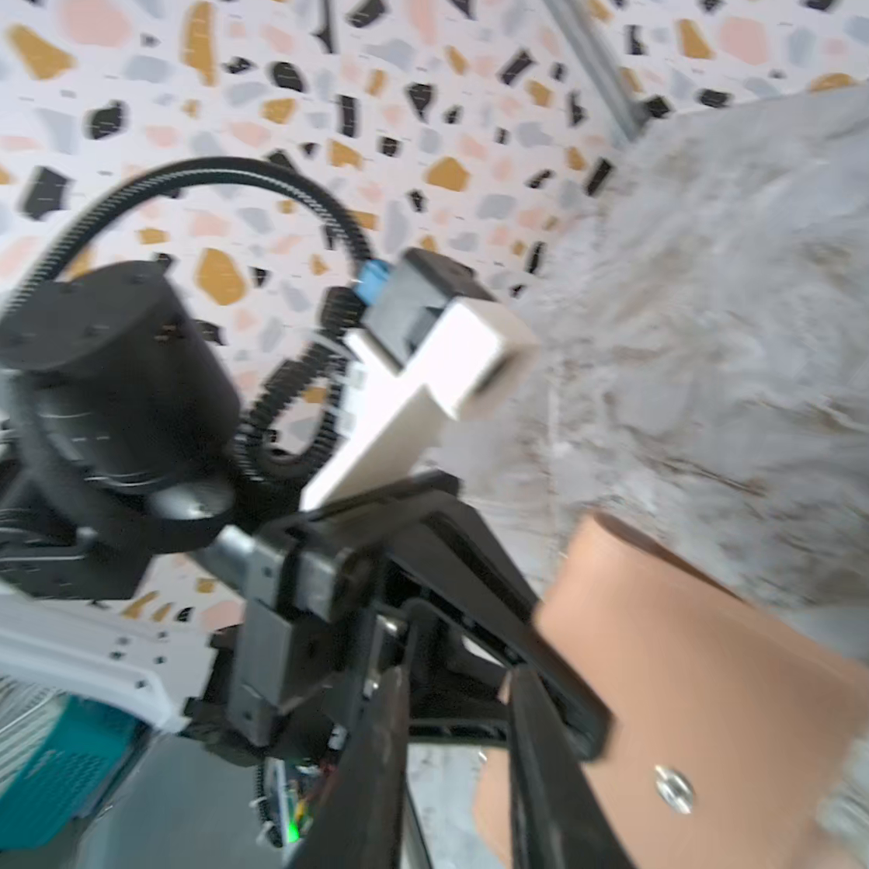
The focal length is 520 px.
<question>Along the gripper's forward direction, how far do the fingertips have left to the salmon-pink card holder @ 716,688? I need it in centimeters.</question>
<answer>1.9 cm</answer>
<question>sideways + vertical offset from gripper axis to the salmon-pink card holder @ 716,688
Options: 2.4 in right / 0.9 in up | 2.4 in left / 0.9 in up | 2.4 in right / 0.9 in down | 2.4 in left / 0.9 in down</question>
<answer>2.4 in right / 0.9 in down</answer>
